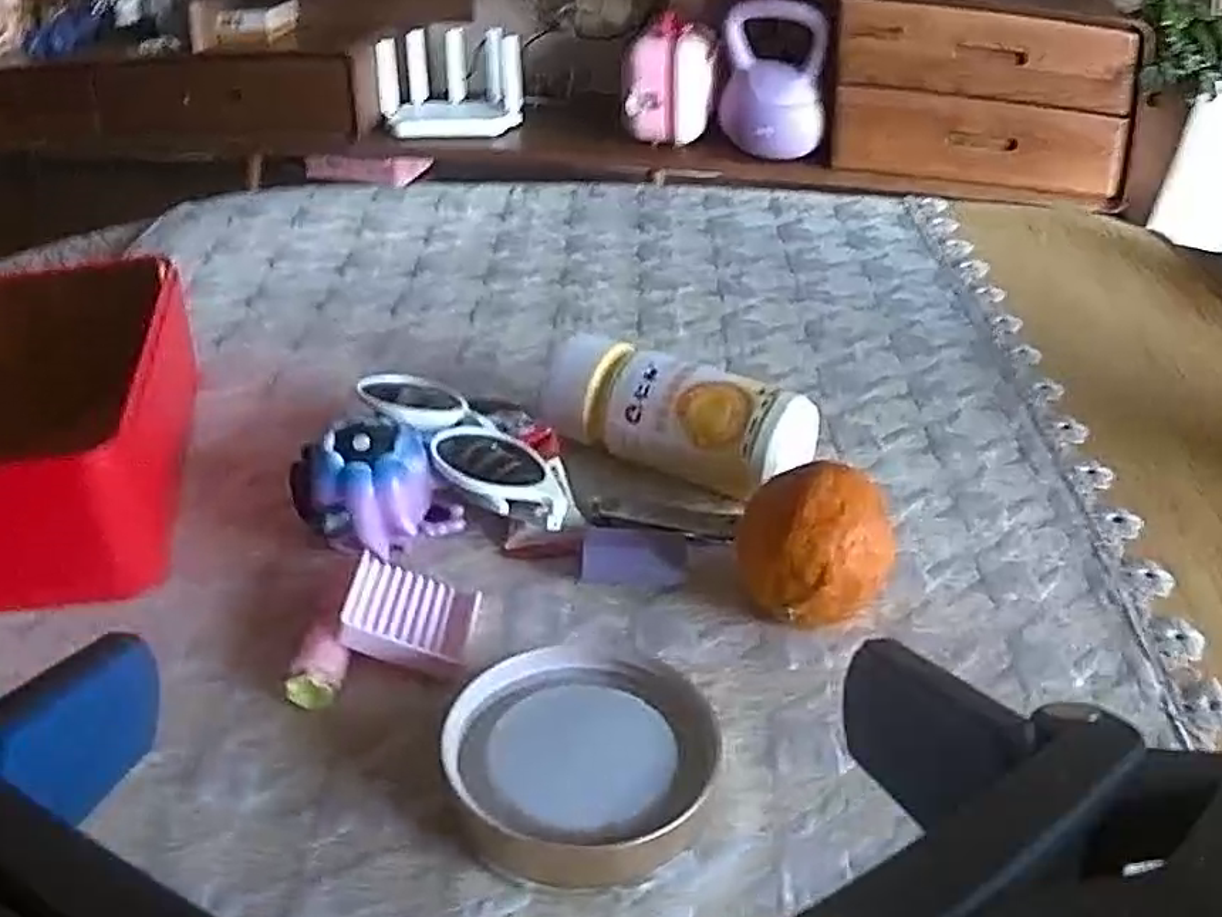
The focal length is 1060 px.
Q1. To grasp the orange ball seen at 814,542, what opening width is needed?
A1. I'd estimate 5.4 cm.

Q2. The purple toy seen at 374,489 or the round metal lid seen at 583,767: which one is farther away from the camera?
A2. Probably the purple toy.

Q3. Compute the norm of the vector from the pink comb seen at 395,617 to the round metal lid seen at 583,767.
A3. Just about 9.1 cm.

